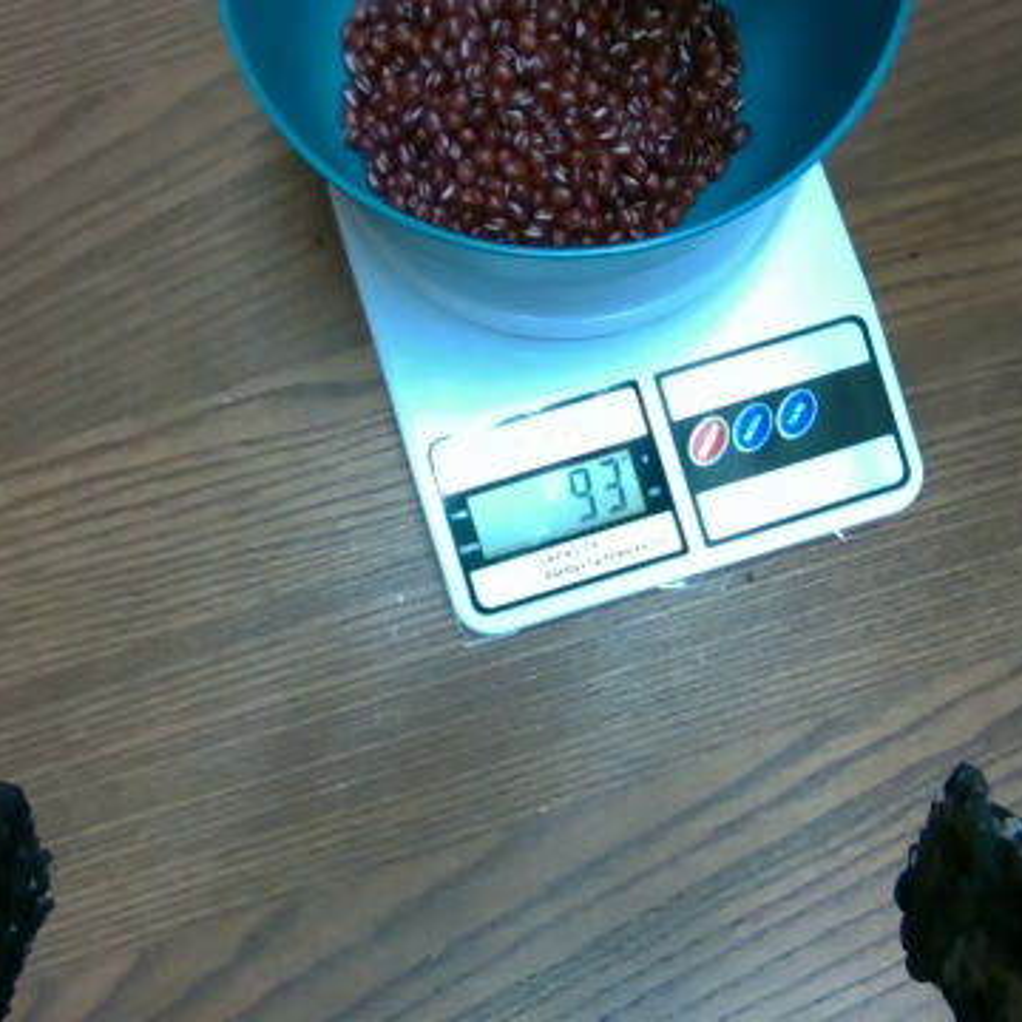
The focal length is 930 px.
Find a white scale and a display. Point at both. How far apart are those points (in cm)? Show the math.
White scale: pixel (645, 452), depth ≈ 28.3 cm
Display: pixel (583, 495), depth ≈ 28.3 cm
Difference across the image ≈ 2.3 cm
Depth difference = 28.3 - 28.3 = 0.0 cm
Straight-line distance = √(difference across the image² + depth difference²) = √(2.3² + 0.0²) = 2.3 cm
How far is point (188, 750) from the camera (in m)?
0.291
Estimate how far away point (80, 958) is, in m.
0.284
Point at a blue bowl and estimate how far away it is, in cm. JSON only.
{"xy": [821, 44], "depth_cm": 24.7}
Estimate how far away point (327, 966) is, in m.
0.283
